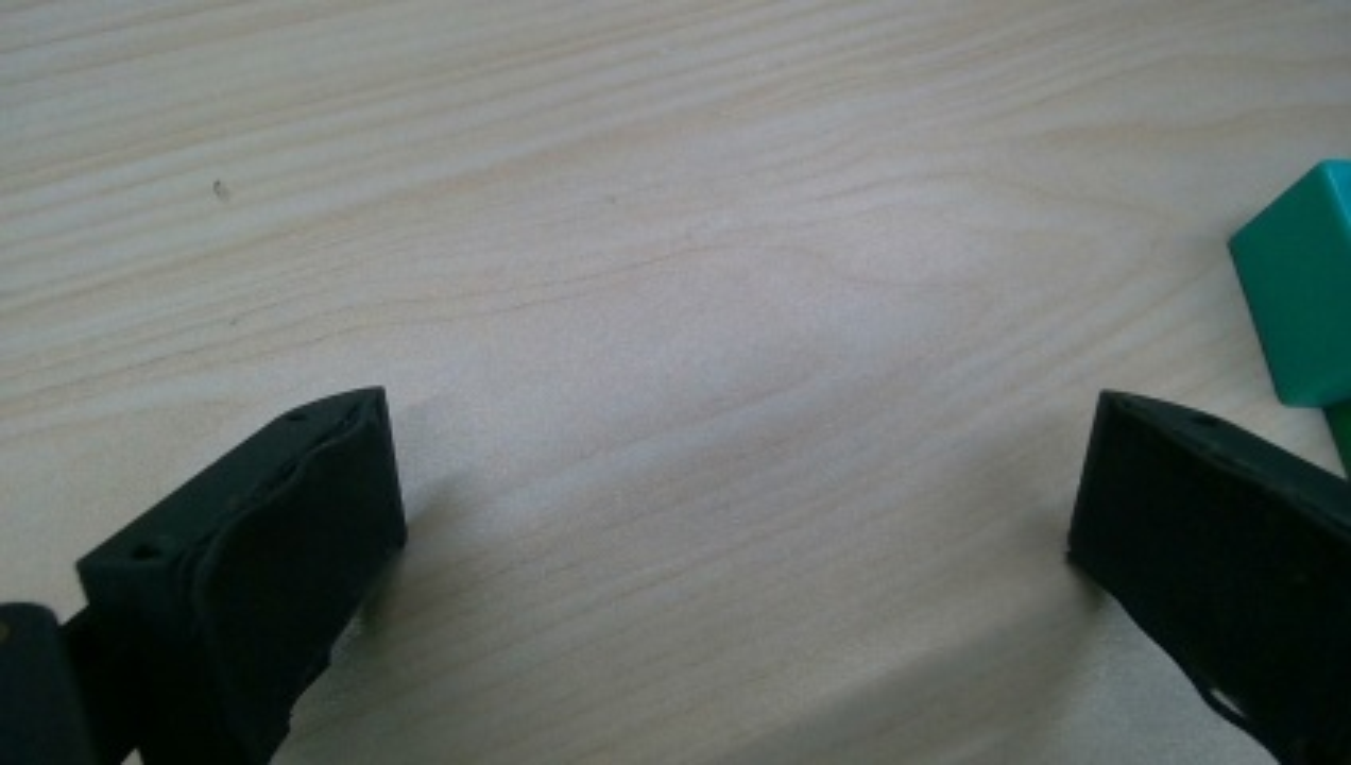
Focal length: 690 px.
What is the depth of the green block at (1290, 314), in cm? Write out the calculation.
True size ≈ 3.3 cm
Opposite edges: (1290, 189), (1290, 403)
Size in the image = 403 - 189 = 214 px
Depth = focal length · true size / size in the image = 690 · 3.3 / 214 = 10.6 cm
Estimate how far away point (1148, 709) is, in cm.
8.6
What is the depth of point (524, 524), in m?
0.10
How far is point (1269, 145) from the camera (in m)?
0.13
